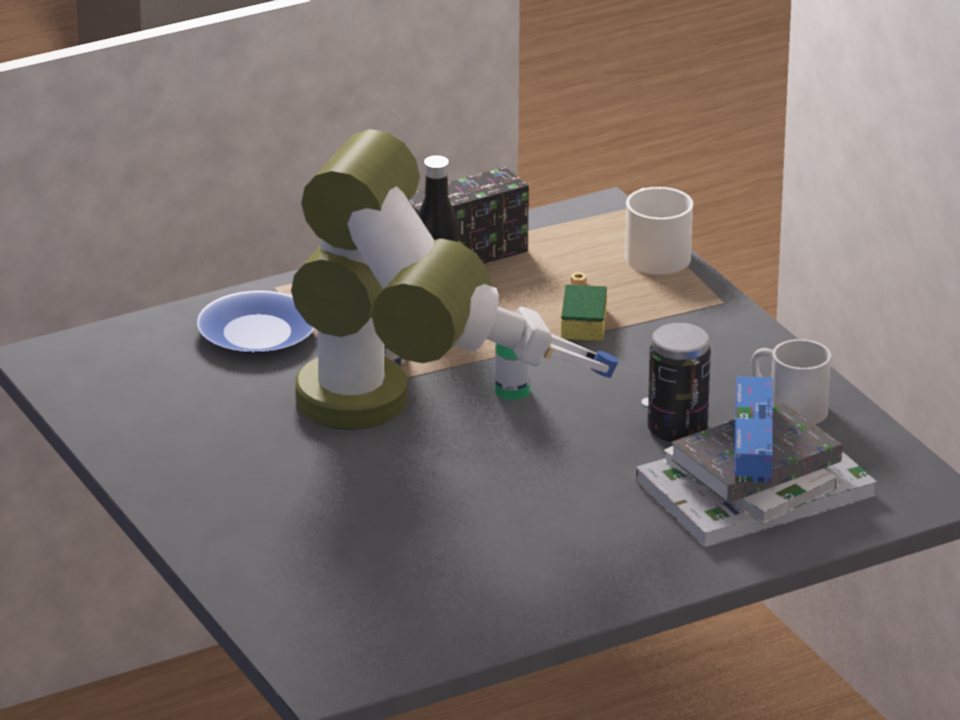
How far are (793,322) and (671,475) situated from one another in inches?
38.35

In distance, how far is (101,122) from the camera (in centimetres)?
560.4

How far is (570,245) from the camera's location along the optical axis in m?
5.55

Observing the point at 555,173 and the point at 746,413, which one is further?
the point at 555,173

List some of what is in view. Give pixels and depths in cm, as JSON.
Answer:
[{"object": "plate", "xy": [253, 321], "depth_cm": 536.5}, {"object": "sponge", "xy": [584, 312], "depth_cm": 532.2}]

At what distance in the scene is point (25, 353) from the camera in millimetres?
5300

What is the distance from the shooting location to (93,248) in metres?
5.69

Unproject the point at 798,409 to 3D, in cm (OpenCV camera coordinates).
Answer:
(40.4, 6.3, 513.7)

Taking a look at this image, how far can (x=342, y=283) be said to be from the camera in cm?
503.7

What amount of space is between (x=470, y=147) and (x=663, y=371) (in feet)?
3.16

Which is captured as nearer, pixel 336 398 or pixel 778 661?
pixel 336 398

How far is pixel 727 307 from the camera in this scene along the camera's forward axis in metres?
5.41

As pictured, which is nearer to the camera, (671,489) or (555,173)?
(671,489)

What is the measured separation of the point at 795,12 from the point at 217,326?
980 mm

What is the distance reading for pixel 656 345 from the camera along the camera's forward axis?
16.601 feet

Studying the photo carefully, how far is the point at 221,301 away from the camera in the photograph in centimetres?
538.0

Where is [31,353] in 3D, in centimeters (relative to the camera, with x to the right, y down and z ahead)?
(-58.7, -0.9, 530.0)

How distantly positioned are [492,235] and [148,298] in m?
0.58
